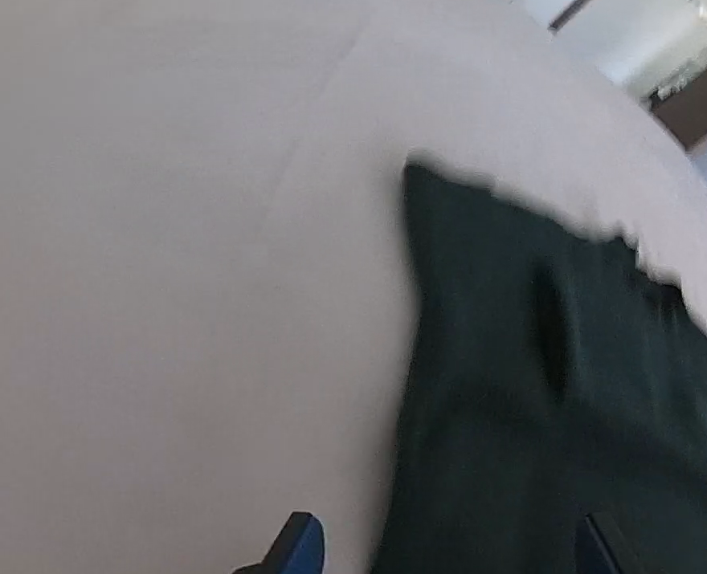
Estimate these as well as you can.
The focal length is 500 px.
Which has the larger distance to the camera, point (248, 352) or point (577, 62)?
point (577, 62)
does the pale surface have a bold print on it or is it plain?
it's plain, with no bold print.
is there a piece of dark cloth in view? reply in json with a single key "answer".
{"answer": "yes"}
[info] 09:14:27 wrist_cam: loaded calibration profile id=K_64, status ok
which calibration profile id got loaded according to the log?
profile K_64
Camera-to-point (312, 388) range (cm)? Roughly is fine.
18cm
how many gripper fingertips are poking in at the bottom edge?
there are two gripper fingertips.
